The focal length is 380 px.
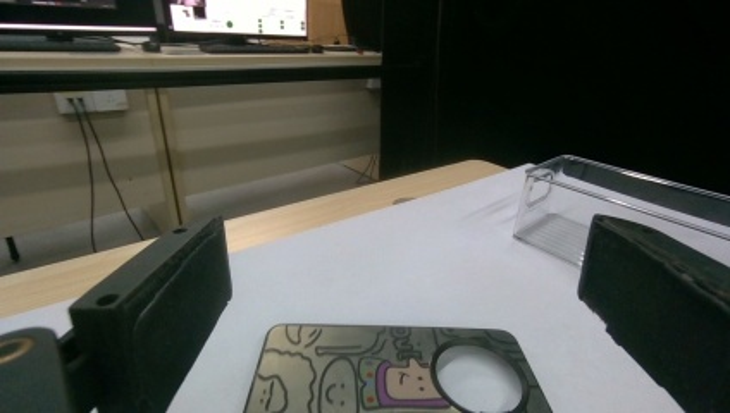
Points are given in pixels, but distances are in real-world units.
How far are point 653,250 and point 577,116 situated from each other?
1.173 m

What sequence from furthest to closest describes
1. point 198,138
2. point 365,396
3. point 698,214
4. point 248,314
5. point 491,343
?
point 198,138
point 698,214
point 248,314
point 491,343
point 365,396

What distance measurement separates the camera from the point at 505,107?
1257 mm

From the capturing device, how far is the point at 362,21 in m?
1.984

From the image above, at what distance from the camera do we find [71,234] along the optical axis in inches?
60.76

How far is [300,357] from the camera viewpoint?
223mm

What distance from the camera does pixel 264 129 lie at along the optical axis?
1520 millimetres

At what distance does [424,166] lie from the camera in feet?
5.105

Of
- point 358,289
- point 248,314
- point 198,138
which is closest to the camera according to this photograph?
point 248,314

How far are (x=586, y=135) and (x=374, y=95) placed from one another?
101.3 cm

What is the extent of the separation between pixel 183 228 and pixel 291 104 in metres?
1.553

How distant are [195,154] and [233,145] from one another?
0.146 meters

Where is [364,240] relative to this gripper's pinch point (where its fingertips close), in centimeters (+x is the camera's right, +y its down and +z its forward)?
(-1.1, 2.5, 25.6)

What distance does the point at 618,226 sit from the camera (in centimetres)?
8.4

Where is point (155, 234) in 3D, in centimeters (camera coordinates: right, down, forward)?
(-86.7, 11.6, 153.8)

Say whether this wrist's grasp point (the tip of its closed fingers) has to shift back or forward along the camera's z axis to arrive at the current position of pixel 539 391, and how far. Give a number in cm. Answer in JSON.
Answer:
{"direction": "forward", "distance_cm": 9.7}

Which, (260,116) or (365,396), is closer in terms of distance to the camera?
(365,396)

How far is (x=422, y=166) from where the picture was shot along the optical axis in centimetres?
155.4

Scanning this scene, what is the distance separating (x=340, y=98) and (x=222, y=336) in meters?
1.559

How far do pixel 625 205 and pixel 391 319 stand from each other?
212 millimetres

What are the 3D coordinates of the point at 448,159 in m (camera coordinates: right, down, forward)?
(0.336, -0.193, 1.517)

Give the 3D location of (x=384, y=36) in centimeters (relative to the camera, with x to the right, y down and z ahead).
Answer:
(6.6, -58.0, 127.2)

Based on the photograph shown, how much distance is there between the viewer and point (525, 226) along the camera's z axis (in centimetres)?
37.6

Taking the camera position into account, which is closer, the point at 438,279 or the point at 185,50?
the point at 438,279

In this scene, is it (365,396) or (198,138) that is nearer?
(365,396)

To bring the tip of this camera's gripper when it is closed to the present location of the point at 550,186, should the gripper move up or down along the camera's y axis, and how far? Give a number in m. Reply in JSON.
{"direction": "up", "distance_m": 0.026}

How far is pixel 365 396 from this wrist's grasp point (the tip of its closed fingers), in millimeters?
130
